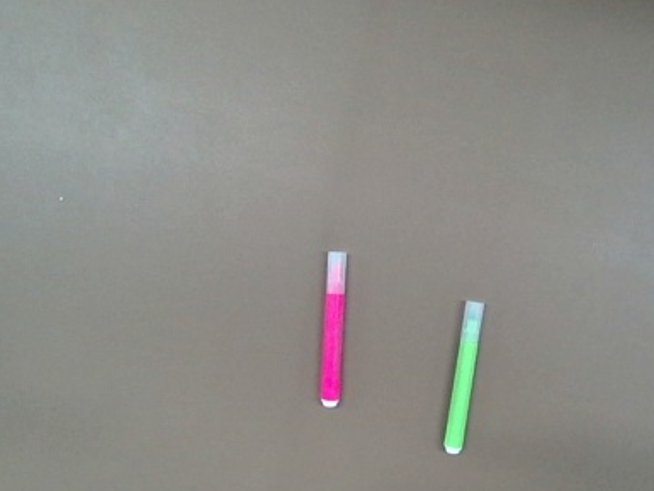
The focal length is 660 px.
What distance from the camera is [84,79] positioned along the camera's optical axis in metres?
0.578

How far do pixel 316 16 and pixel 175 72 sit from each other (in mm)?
127

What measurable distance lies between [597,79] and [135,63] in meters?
0.388

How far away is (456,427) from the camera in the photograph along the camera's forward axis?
0.544 meters

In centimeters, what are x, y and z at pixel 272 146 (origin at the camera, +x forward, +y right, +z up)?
(56.7, -4.5, 8.2)

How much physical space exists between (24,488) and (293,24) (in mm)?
465

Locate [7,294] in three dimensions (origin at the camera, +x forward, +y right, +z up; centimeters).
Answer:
(58.0, -27.6, -4.4)

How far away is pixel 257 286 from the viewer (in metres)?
0.566

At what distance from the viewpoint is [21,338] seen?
0.579m

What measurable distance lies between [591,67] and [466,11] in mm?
115

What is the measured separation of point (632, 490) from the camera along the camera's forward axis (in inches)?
21.40

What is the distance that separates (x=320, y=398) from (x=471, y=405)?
13.0 cm

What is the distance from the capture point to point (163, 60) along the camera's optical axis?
573mm

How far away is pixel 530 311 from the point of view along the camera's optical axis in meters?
0.551

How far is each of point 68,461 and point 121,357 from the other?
4.13 inches

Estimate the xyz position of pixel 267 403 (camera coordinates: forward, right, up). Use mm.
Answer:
(565, -51, -137)

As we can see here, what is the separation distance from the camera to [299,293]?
56.4 centimetres

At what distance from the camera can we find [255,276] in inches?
22.30
